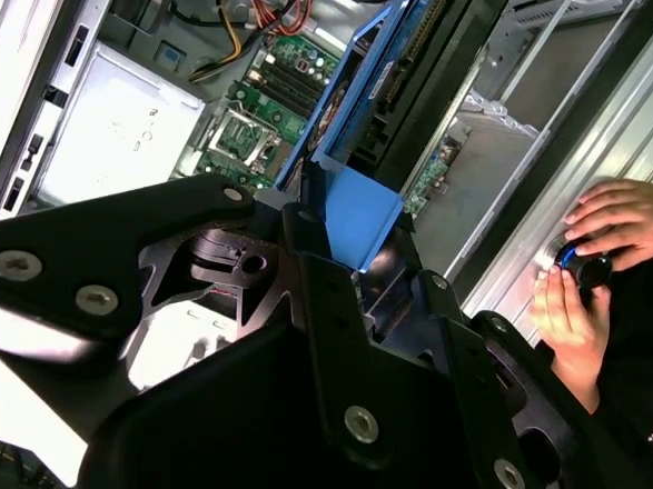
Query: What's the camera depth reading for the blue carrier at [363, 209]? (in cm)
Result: Looks like 12.9 centimeters.
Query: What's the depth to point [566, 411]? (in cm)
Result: 9.9 centimeters from the camera.
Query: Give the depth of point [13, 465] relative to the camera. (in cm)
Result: Roughly 135.5 centimeters from the viewpoint.
